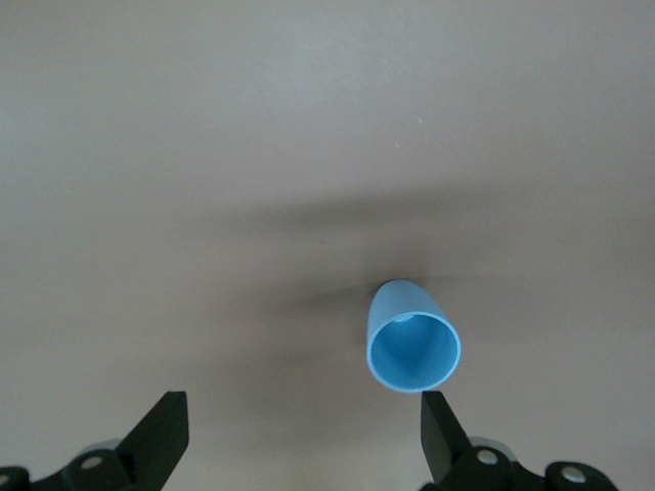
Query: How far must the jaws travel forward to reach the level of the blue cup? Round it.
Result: approximately 24 cm
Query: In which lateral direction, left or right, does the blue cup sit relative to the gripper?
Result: right
